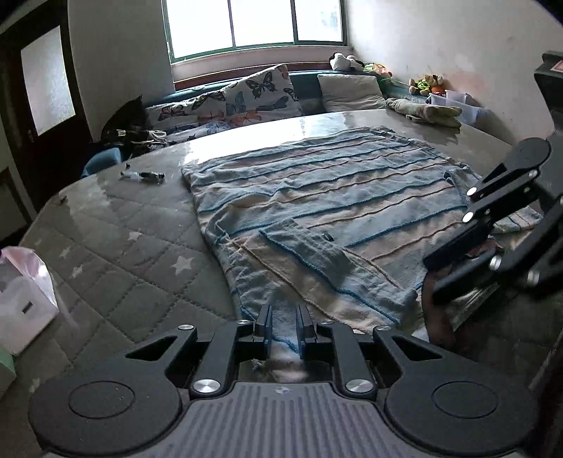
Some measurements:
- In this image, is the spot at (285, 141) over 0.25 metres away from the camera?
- Yes
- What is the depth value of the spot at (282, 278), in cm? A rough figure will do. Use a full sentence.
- The spot at (282, 278) lies at roughly 20 centimetres from the camera.
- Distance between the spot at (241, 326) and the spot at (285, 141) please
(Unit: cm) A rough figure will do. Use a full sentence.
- The estimated distance from the spot at (285, 141) to the spot at (241, 326) is 44 centimetres.
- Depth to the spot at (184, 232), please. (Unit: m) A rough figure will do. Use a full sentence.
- From the viewpoint of this photo, the spot at (184, 232) is 0.28 metres away.
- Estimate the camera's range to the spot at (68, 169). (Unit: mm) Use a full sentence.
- The spot at (68, 169) lies at roughly 1640 millimetres from the camera.
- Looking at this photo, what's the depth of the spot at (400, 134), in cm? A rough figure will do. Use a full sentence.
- The camera is separated from the spot at (400, 134) by 50 centimetres.
